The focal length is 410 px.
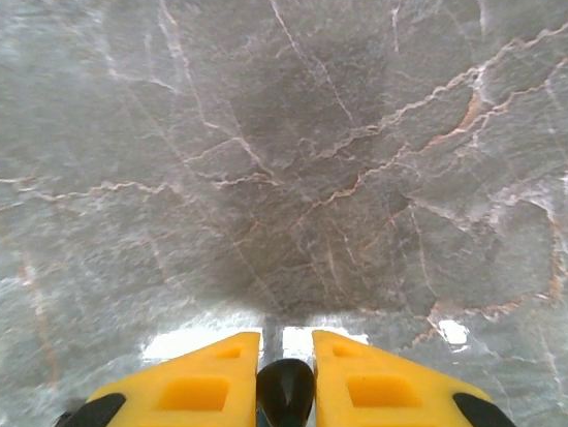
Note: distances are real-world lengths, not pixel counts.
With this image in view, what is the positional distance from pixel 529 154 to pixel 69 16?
110mm

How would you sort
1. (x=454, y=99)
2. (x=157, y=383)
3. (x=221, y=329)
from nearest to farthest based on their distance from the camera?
1. (x=157, y=383)
2. (x=454, y=99)
3. (x=221, y=329)

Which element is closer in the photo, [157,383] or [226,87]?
[157,383]

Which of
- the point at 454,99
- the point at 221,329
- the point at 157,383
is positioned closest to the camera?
the point at 157,383

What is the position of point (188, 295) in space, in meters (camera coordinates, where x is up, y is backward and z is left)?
(-0.022, -0.108, 0.025)

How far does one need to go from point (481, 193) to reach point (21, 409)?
0.144 meters

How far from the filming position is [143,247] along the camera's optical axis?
105 millimetres

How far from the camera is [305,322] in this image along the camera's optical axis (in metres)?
0.108

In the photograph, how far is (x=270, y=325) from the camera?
0.109 metres

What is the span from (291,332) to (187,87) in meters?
0.068

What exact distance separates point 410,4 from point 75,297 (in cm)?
11.1

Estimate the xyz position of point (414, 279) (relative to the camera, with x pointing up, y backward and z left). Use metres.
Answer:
(-0.017, -0.102, -0.033)

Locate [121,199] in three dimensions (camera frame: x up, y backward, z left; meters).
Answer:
(0.004, -0.102, 0.041)

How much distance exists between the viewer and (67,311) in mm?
113

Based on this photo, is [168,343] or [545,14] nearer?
[545,14]

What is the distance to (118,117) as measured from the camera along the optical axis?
0.096m

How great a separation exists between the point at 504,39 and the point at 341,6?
0.036 m

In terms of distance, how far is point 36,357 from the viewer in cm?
11.8

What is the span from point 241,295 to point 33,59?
76mm

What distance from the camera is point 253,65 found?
9.0 centimetres

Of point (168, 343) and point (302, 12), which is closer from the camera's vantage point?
point (302, 12)

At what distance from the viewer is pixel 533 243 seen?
0.317ft

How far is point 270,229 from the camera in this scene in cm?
10.1
